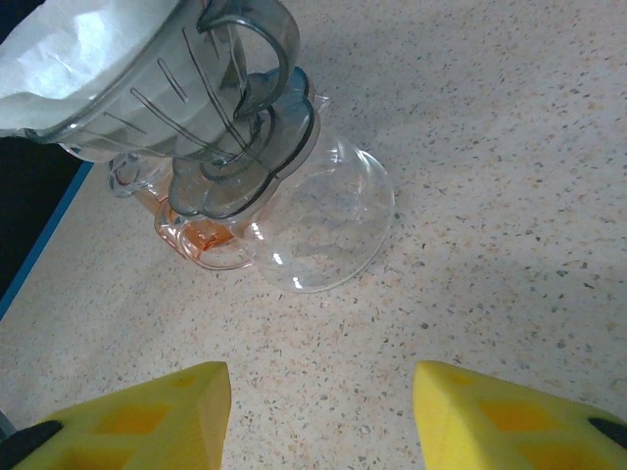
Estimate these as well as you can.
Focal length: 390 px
the 3d offset from hand to the filter at [69, 54] in hand frame 0.076 m left, 0.072 m up and 0.059 m forward
